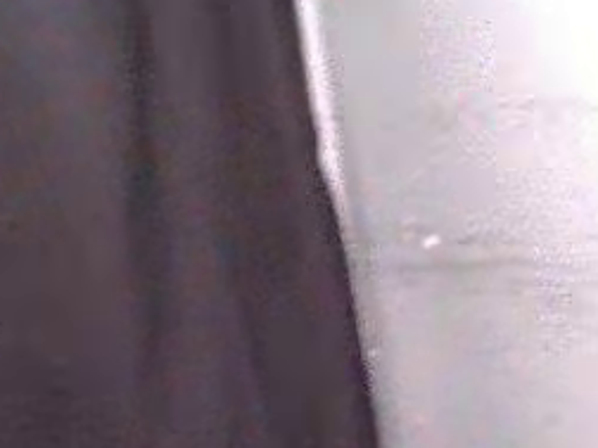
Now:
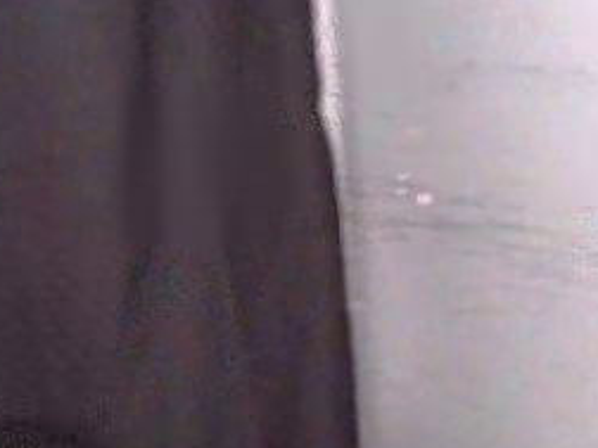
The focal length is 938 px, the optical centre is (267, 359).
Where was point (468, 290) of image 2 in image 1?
[482, 329]
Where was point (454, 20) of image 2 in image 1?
[441, 62]
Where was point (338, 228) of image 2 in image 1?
[346, 278]
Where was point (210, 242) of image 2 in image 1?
[219, 302]
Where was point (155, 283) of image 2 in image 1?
[168, 347]
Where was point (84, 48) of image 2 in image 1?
[80, 122]
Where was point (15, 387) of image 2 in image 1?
out of view
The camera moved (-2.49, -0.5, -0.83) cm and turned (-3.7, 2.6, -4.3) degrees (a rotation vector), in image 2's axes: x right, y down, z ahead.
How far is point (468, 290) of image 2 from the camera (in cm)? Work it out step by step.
Same point in image 1: (482, 329)
Lens distortion: small
With the camera's turn undone = (482, 329) rotated by (3.7, -2.6, 4.3) degrees = (442, 283)
Disparity in x = 442 - 468 = -26 px
Pixels from centre = 442 - 267 = 175 px
Depth = (focal length * move right - pixels from centre * move ahead) / disparity = (938 * (-2.49) - 175 * (-0.83)) / (-26) = (-2335.62 - (-145.25)) / (-26) = -2190.37 / (-26) = 84.2 cm
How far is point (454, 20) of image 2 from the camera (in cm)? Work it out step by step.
Same point in image 1: (441, 62)
Lens distortion: small
With the camera's turn undone = (441, 62) rotated by (3.7, -2.6, 4.3) degrees = (425, 9)
Disparity in x = 425 - 454 = -29 px
Pixels from centre = 425 - 267 = 158 px
Depth = (focal length * move right - pixels from centre * move ahead) / disparity = (938 * (-2.49) - 158 * (-0.83)) / (-29) = (-2335.62 - (-131.14)) / (-29) = -2204.48 / (-29) = 76.0 cm
